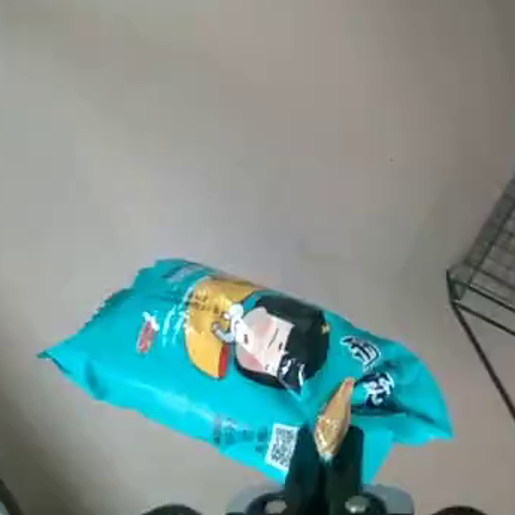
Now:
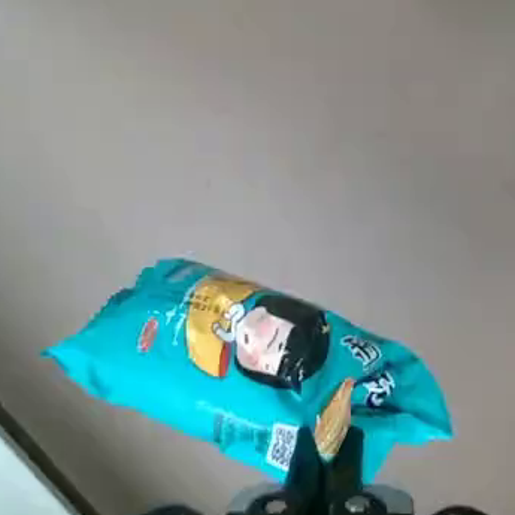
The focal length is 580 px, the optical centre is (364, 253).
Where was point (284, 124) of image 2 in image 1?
[187, 185]
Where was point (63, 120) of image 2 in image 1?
[12, 148]
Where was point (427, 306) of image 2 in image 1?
hidden
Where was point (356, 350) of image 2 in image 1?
moved
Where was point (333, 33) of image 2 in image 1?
[233, 125]
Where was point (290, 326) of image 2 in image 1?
moved
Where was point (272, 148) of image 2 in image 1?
[175, 201]
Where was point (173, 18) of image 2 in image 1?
[112, 90]
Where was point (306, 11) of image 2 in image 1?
[214, 105]
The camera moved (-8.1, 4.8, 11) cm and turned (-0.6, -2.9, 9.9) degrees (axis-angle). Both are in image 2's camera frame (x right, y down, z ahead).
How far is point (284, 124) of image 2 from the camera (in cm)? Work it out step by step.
Match in image 1: (187, 185)
Lens distortion: small
With the camera's turn undone = (187, 185) rotated by (0.6, 2.9, -9.9) degrees = (209, 208)
Shift in y = 208 - 124 = 84 px
Pixels from centre = 208 - 253 = -45 px
Depth = (focal length * move down - pixels from centre * move ahead) / shift = (580 * 4.8 - (-45) * 11) / 84 = (2784 - (-495)) / 84 = 3279 / 84 = 39.0 cm
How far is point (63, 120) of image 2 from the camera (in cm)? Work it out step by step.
Match in image 1: (12, 148)
Lens distortion: small
With the camera's turn undone = (12, 148) rotated by (0.6, 2.9, -9.9) degrees = (38, 203)
Shift in y = 203 - 120 = 83 px
Pixels from centre = 203 - 253 = -50 px
Depth = (focal length * move down - pixels from centre * move ahead) / shift = (580 * 4.8 - (-50) * 11) / 83 = (2784 - (-550)) / 83 = 3334 / 83 = 40.2 cm
